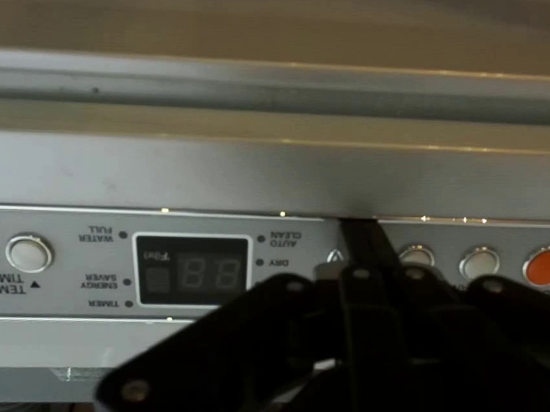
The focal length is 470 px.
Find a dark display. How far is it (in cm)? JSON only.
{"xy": [190, 268], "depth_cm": 17.4}
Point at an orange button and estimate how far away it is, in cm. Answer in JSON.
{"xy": [545, 268], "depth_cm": 18.2}
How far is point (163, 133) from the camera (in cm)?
15.4
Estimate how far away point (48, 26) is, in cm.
15.9
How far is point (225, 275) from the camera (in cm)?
17.7
